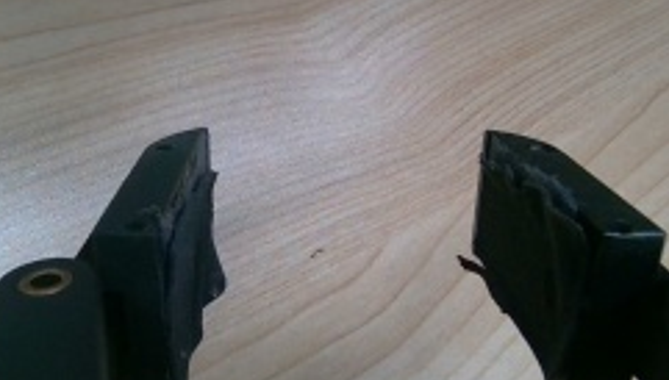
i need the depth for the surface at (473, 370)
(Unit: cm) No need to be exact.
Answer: Close to 15cm.
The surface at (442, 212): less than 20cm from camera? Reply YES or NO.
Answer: YES
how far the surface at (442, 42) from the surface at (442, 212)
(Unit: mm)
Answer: 51mm
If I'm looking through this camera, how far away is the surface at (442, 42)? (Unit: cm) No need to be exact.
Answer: Roughly 17cm.
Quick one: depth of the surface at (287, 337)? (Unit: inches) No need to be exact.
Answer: About 5in.
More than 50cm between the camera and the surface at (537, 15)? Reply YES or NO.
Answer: NO
